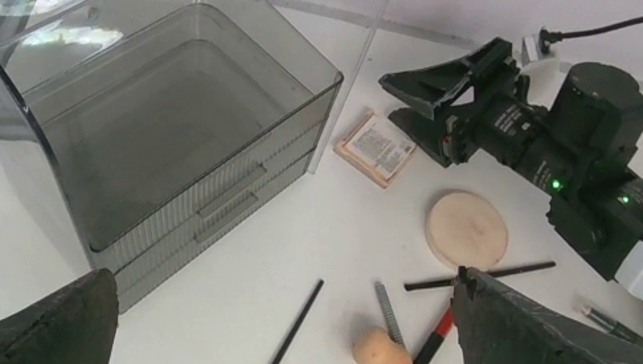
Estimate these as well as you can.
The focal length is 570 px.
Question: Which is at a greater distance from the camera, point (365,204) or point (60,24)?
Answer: point (365,204)

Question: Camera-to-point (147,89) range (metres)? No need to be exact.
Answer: 0.57

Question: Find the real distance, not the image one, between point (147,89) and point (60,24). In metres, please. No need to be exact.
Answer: 0.12

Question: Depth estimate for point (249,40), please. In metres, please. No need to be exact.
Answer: 0.53

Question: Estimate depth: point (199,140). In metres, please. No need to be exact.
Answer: 0.57

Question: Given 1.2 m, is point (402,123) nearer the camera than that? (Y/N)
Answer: Y

